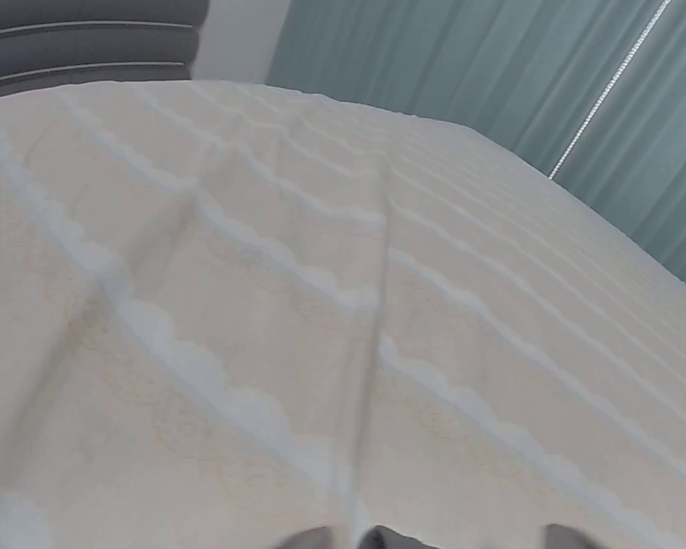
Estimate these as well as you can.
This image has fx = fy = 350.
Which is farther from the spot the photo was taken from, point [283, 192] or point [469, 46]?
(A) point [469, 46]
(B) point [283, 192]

(A) point [469, 46]

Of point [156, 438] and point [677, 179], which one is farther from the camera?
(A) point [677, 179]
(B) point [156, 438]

(A) point [677, 179]

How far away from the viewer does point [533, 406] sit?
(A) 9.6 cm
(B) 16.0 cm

(B) 16.0 cm

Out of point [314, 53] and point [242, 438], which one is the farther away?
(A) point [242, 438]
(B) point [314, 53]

(B) point [314, 53]

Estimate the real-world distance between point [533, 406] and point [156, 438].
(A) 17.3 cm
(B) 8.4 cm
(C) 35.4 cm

(A) 17.3 cm

